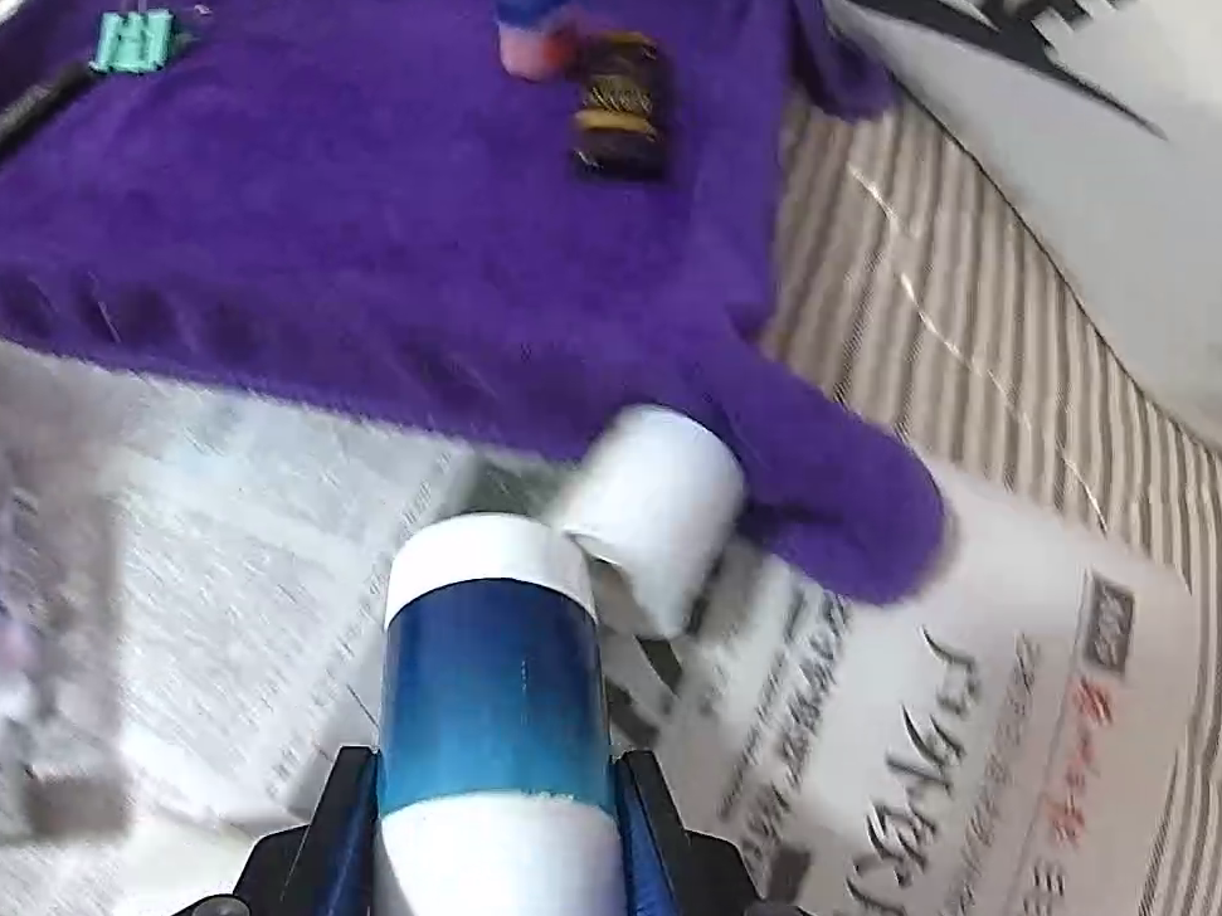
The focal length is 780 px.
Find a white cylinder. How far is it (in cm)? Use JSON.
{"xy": [651, 500], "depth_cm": 13.0}
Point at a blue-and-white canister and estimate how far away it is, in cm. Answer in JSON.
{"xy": [493, 725], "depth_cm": 9.8}
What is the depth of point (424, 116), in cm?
20.8
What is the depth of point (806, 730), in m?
0.137
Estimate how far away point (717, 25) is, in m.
0.203
